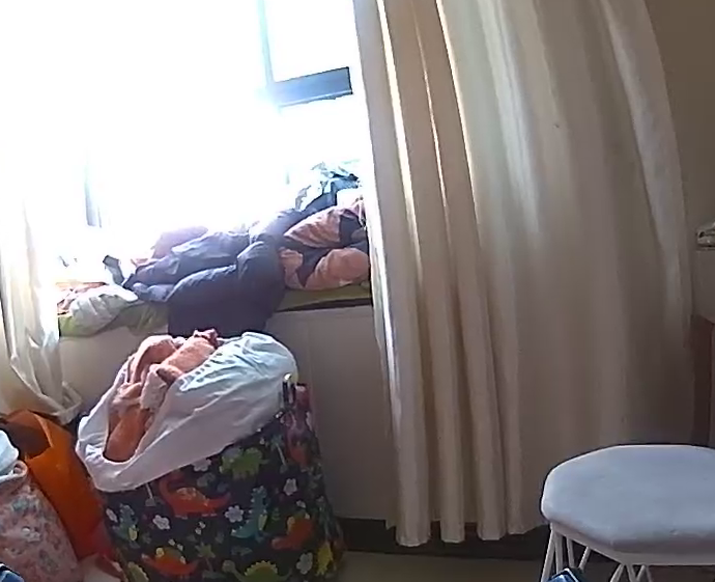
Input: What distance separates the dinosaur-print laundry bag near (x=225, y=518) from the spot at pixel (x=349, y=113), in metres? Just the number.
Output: 1.57
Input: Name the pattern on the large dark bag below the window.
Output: Colourful dinosaurs and white flowers
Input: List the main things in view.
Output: A window, curtains, a pile of clothes, a dark patterned bag with a white plastic bag in its top, an orange bag, a pink patterned bag and a white stool.
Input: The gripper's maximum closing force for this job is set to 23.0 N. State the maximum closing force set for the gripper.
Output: 23.0 N
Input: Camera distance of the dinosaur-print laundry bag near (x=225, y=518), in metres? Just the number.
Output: 1.17
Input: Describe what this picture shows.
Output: A bright window with clothes piled on its sill, a pale curtain to the right, stuffed bags on the floor below and a white padded stool in the lower right corner.
